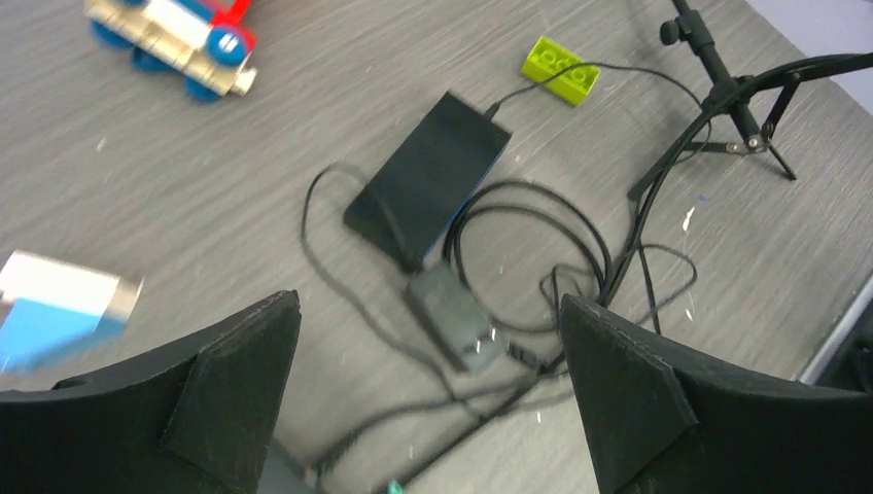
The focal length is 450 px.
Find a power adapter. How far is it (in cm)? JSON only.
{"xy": [447, 309], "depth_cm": 28.8}
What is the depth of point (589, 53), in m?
0.438
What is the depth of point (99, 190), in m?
0.317
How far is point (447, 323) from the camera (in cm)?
28.5
